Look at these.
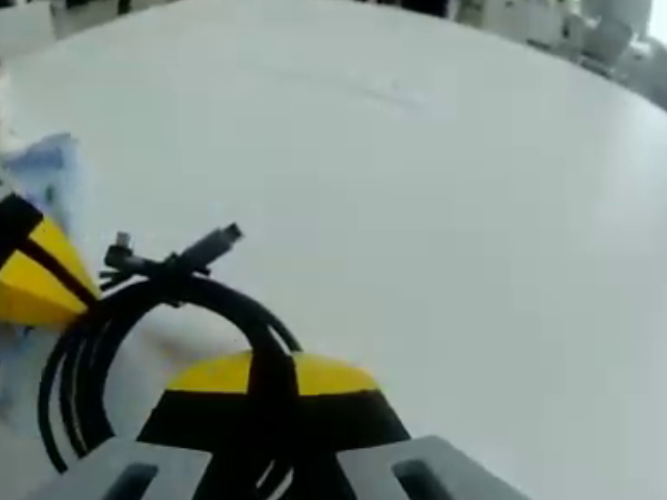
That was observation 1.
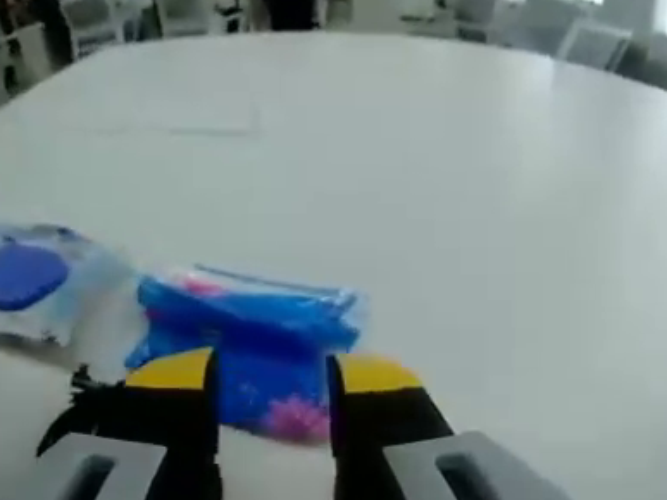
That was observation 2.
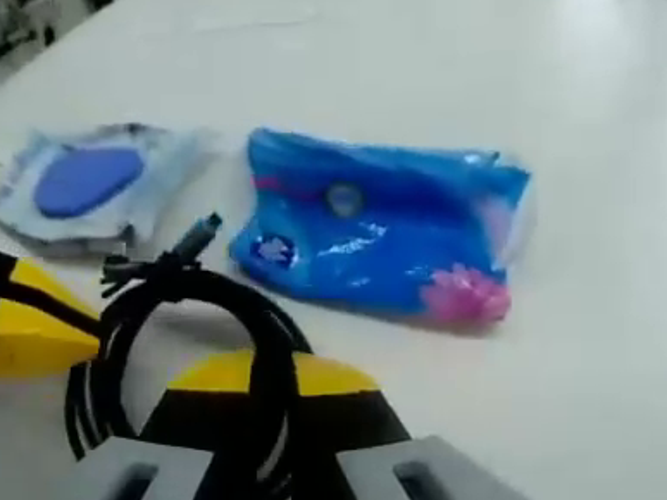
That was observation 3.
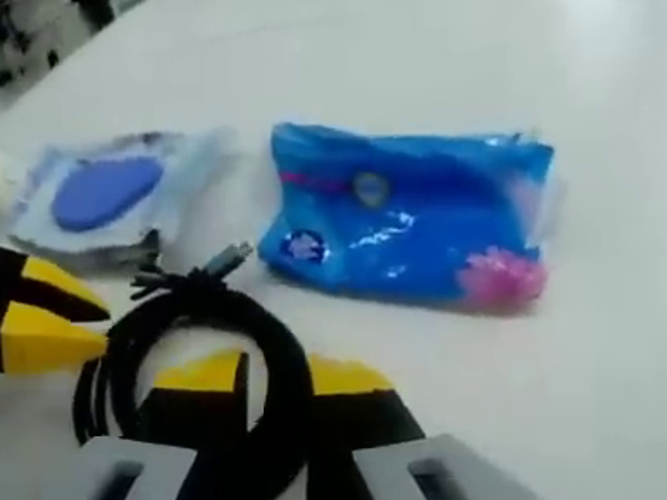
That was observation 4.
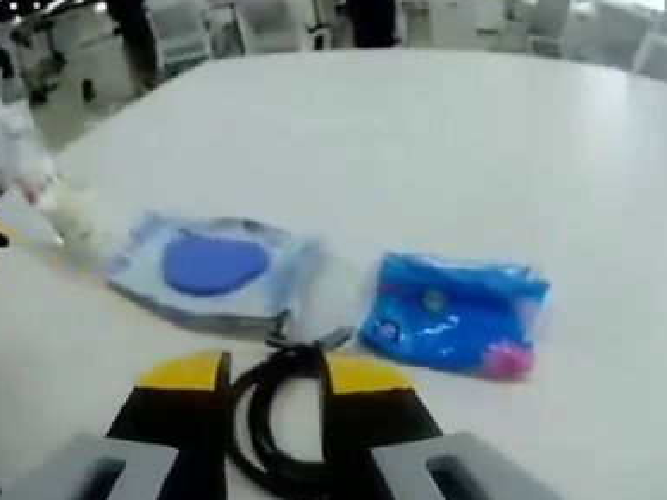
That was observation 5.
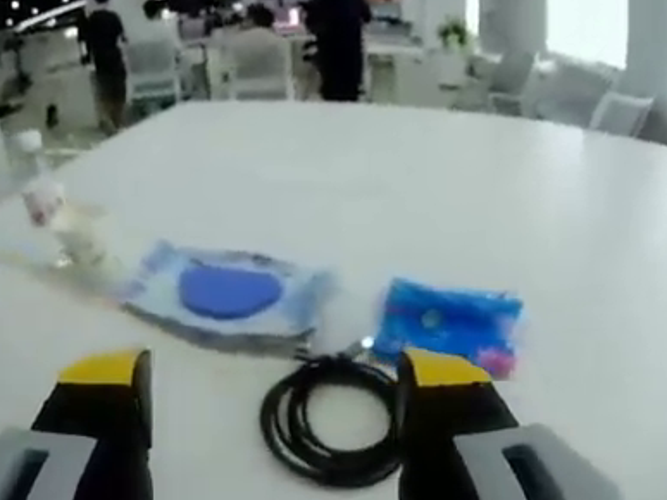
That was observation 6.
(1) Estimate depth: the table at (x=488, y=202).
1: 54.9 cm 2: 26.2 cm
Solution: 1
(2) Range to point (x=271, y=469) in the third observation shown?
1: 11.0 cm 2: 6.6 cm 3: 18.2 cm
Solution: 1
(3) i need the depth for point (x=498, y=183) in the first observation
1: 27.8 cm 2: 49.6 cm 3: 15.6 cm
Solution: 1
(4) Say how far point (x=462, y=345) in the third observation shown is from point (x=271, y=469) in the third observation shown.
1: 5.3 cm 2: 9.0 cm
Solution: 2
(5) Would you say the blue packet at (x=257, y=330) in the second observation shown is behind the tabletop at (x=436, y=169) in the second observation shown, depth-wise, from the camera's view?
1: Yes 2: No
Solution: 2
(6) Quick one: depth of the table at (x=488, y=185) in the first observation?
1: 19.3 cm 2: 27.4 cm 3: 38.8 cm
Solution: 2
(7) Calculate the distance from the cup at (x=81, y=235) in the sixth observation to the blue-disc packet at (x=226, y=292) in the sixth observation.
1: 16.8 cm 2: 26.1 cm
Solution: 1
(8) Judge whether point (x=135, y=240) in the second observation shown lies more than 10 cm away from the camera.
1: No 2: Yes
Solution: 2
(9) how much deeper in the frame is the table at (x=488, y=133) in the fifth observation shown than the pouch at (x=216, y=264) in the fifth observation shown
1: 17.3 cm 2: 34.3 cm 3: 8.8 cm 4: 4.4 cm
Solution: 1
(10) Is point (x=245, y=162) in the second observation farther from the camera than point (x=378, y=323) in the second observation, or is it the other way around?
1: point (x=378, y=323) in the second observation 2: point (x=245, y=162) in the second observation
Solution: 2
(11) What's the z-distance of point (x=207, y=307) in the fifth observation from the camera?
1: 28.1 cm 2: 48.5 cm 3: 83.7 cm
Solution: 1
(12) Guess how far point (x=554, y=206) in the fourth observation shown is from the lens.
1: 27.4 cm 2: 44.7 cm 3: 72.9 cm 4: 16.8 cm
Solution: 4
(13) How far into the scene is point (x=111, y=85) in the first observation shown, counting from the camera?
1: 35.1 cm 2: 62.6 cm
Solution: 1
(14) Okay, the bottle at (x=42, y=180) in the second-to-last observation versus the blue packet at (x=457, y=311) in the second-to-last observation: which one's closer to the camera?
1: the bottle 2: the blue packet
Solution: 2
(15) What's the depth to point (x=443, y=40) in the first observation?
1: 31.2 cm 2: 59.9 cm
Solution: 2
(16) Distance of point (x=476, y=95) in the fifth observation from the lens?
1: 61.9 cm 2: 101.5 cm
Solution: 1
